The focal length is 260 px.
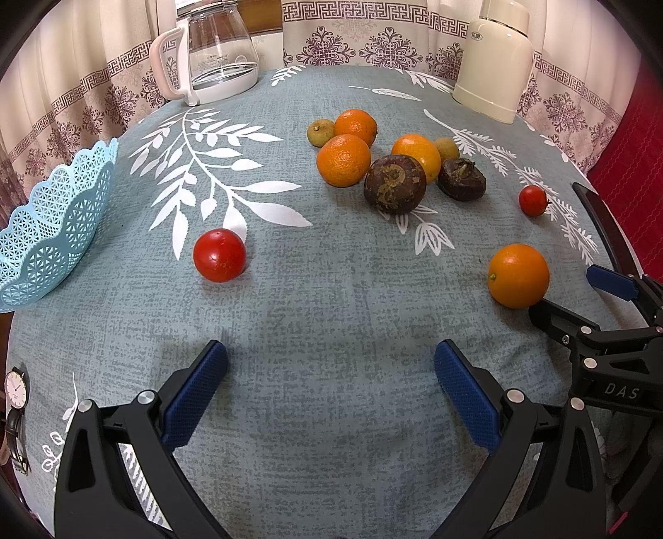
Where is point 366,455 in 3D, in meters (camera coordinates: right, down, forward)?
(0.015, 0.075, 0.084)

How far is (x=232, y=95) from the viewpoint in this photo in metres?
0.335

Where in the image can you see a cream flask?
[493,62]

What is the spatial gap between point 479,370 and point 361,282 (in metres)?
0.074

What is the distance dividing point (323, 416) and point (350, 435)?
0.046 ft

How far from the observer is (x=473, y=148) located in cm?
21.9

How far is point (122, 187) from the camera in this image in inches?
7.59

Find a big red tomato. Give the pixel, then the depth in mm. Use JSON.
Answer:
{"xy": [219, 254], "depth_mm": 119}

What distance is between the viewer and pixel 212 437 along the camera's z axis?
0.281 feet

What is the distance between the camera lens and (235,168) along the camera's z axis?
0.637ft

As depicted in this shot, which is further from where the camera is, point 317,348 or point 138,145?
point 138,145

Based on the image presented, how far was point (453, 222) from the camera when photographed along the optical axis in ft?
0.519

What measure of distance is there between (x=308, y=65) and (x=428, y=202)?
47.7cm

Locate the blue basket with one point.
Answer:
(54, 231)

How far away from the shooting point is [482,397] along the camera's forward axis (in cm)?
6.4

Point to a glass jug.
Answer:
(215, 54)

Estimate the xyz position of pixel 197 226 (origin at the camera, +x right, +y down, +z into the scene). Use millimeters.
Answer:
(-91, -31, 157)

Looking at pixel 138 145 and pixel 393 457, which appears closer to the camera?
pixel 393 457

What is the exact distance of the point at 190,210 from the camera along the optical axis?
0.167 m

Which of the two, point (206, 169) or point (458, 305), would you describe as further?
point (206, 169)

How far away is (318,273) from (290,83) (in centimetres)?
38.1

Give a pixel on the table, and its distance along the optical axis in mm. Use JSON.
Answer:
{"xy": [331, 456], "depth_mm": 84}
